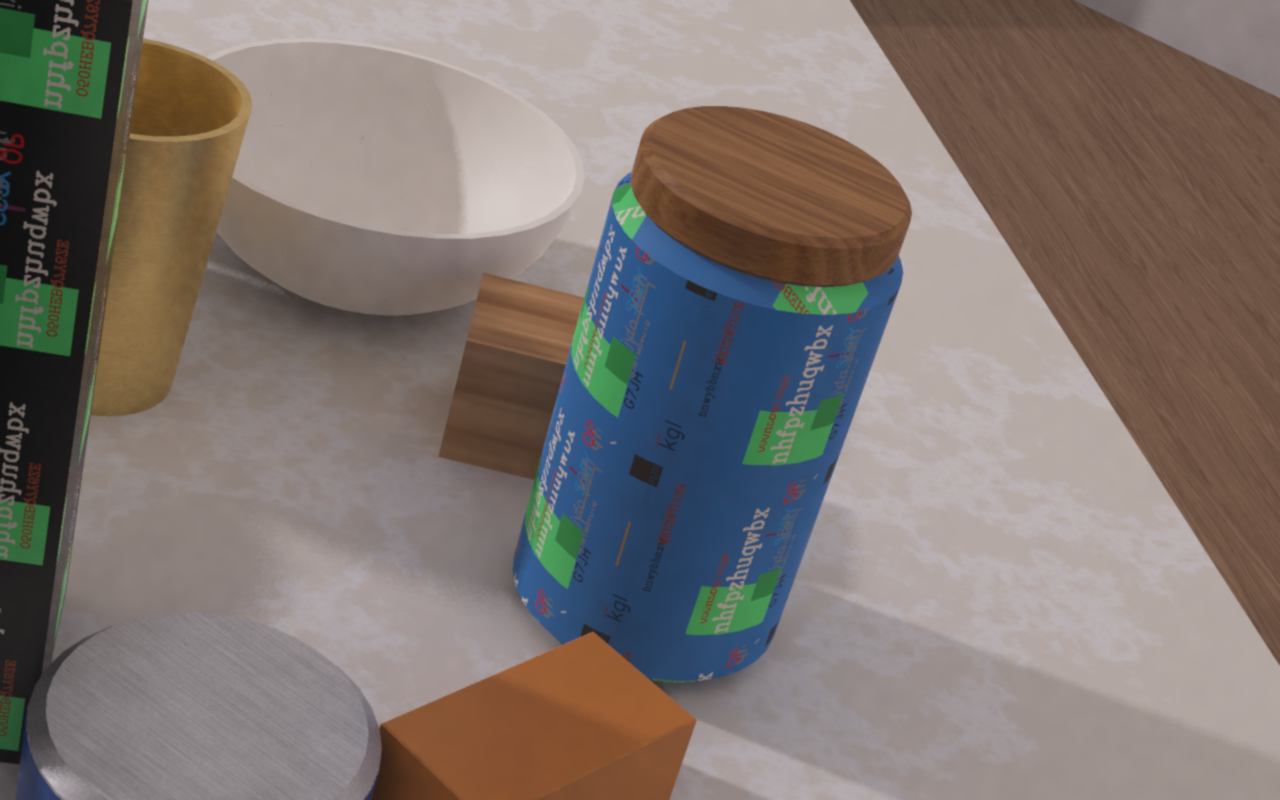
Can you tell how far the cube at (510,375) is from the camera? Answer in a sentence. -> The camera sees the cube at (510,375) at a depth of 68 centimeters.
From the cube at (510,375), how far is the jar at (710,388)? Answer in a sentence. -> The 3D distance between the cube at (510,375) and the jar at (710,388) comes to 13 centimeters.
Camera-to-spot at pixel (1081,71) range? Answer in a sentence. -> In camera coordinates, the spot at pixel (1081,71) has a depth of 294 centimeters.
